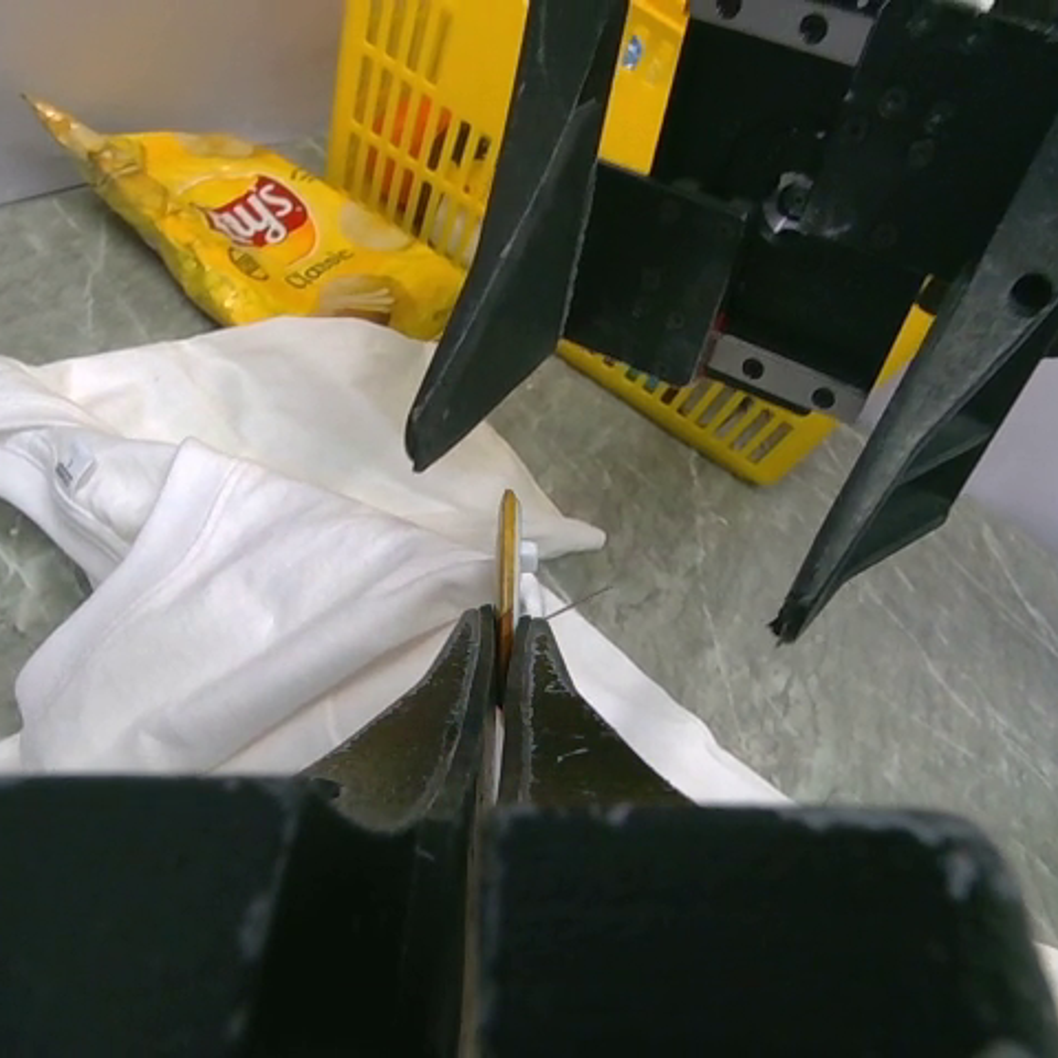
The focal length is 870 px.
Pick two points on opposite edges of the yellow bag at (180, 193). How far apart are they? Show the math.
True size ≈ 21.2 cm
Edge pixels: (34, 102), (392, 327)
Size in pixels = √((392 − 34)² + (327 − 102)²) = 423 px
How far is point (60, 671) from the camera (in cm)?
25.9
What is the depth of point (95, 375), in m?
0.41
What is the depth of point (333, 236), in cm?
53.1
